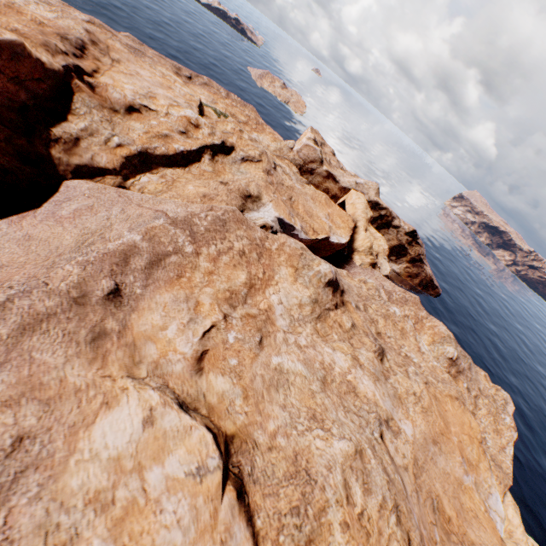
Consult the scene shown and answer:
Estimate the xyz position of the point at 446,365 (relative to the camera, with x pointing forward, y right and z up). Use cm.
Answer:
(3969, 2524, -1346)

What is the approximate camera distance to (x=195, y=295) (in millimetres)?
18844

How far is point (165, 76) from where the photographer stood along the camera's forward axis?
40188 millimetres

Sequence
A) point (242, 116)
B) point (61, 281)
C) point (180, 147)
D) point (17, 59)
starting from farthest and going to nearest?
point (242, 116) > point (180, 147) > point (17, 59) > point (61, 281)

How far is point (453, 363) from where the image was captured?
39.8m

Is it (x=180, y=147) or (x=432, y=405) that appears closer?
(x=432, y=405)

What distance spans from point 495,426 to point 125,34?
256 ft

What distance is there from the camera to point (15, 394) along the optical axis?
1052 cm

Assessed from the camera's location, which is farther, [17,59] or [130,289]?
[17,59]

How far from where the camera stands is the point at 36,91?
21.9 meters

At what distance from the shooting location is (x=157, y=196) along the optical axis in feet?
86.6

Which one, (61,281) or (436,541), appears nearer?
(61,281)

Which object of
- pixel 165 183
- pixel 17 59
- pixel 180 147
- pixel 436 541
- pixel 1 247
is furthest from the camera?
pixel 180 147

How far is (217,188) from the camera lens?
29.0m

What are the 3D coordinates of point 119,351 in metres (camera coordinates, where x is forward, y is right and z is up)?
(14.13, -7.93, -4.09)

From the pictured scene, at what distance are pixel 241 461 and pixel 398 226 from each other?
206ft

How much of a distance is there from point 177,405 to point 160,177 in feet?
74.8

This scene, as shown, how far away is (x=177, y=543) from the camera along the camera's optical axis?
415 inches

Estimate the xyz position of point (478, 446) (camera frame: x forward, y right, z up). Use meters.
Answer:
(24.39, 18.33, -15.51)

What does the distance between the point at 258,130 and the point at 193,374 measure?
55748 millimetres

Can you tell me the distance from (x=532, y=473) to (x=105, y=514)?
6838 cm

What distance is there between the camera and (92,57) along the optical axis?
3009 cm

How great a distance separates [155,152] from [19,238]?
15.9 metres
